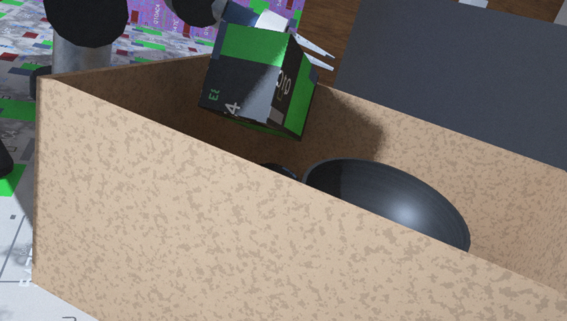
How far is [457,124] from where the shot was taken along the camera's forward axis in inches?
41.52

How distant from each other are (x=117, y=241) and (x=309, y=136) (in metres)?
0.262

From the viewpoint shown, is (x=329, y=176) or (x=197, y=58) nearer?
(x=329, y=176)

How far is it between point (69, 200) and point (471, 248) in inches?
15.76

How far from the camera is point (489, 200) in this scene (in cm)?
43.4

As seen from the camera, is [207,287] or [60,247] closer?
[207,287]

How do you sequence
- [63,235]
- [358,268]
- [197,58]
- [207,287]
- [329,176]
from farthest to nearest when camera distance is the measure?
[197,58], [329,176], [63,235], [207,287], [358,268]

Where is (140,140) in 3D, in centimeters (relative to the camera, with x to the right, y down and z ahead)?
(-8.6, -1.2, 24.8)

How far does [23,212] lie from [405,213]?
14.06 inches

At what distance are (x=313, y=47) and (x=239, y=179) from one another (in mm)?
683

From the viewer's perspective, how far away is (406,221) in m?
0.343

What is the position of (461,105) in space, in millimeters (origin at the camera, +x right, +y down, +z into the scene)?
(451, -139, 1051)

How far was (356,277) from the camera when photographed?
0.224 metres

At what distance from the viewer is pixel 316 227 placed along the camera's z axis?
8.79 inches

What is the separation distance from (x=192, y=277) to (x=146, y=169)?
7.5 cm

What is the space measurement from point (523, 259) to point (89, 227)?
38.9 centimetres

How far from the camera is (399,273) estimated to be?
0.704 feet

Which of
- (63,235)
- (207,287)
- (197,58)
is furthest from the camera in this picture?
(197,58)

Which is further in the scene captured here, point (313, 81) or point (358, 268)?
point (313, 81)

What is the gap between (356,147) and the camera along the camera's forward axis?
46.7 cm

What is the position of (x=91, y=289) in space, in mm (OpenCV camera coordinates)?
(-142, 96, 305)

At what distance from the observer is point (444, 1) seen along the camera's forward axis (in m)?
1.146

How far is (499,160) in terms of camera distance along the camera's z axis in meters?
0.419
